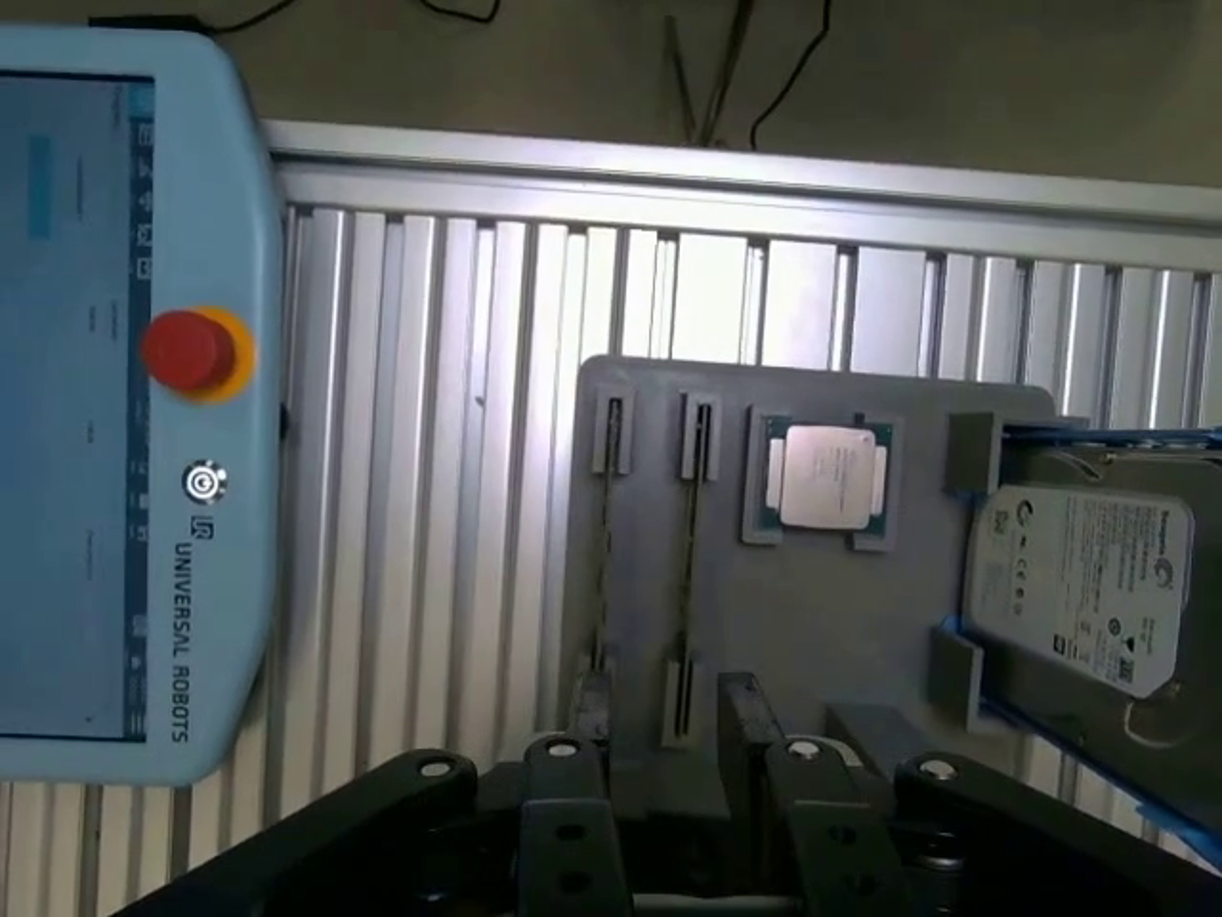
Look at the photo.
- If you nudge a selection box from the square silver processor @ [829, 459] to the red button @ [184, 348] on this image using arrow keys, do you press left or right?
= left
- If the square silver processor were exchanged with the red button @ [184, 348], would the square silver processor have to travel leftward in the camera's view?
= yes
